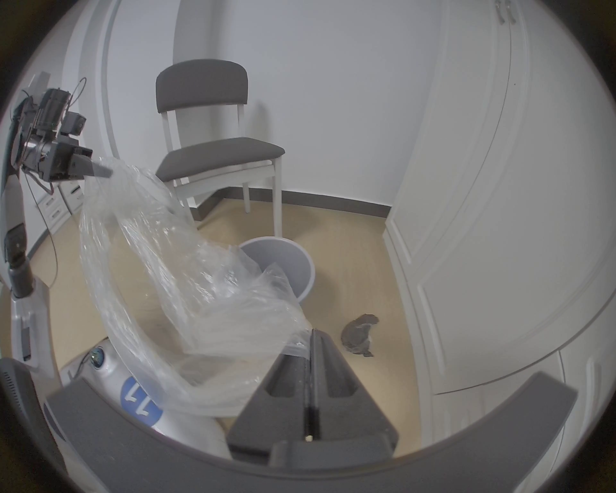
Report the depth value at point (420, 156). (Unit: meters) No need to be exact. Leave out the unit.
0.53
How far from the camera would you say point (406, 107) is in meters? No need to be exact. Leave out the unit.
0.60
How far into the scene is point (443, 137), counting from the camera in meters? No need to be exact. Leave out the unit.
0.38
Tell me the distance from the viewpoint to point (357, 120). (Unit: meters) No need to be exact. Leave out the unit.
0.69
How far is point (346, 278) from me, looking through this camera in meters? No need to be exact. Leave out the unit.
0.68
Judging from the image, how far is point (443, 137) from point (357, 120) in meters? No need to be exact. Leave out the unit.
0.46
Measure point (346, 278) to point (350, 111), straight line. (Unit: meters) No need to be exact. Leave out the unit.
0.81
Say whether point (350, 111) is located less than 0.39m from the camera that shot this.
Nope.
